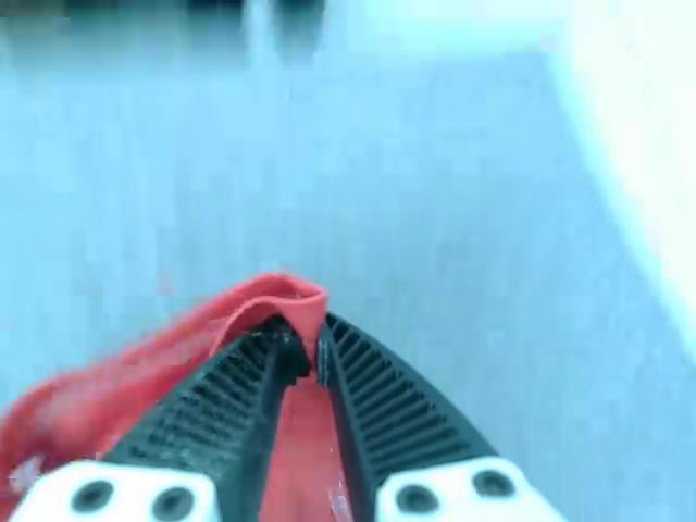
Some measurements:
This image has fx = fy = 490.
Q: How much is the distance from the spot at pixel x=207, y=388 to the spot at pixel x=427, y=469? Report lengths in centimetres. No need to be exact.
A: 4 cm
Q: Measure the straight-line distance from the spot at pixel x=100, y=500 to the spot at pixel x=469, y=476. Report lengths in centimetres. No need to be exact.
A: 6 cm
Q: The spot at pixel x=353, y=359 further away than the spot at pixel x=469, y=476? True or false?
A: True
